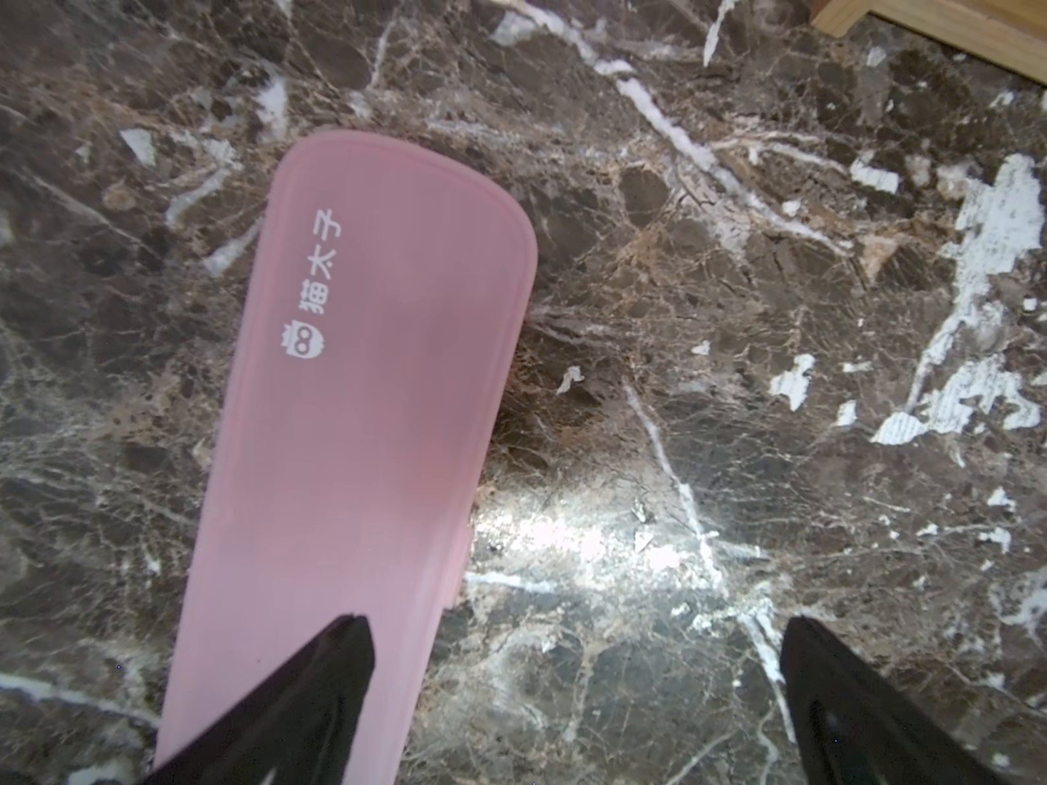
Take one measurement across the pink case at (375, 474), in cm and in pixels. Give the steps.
Real size ≈ 7.2 cm
Edge pixels: (219, 438), (472, 497)
Apparent size = √((472 - 219)² + (497 - 438)²) = 260 px
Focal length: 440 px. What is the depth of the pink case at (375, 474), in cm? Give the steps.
Depth = focal length · real size / apparent size = 440 · 7.2 / 260 = 12.2 cm
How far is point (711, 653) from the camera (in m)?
0.168
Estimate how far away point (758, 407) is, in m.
0.156
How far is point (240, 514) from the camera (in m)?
0.127
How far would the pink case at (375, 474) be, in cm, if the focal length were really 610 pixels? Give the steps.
Depth = focal length · real size / apparent size = 610 · 7.2 / 260 = 16.9 cm
